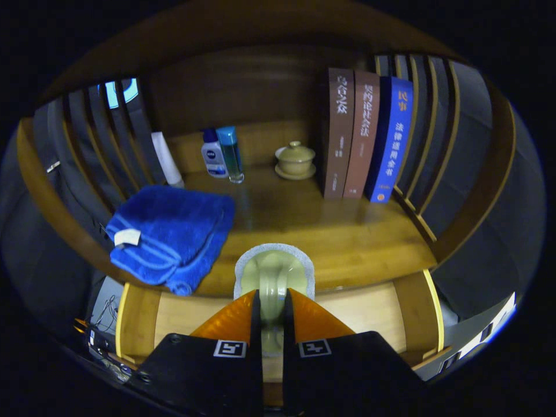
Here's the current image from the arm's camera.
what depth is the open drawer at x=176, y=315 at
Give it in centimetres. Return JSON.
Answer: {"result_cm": 27.3}
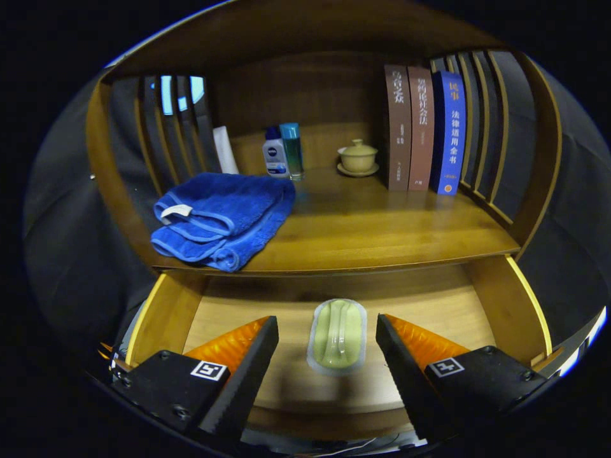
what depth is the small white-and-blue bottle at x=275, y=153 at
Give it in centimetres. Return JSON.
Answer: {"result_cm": 41.7}
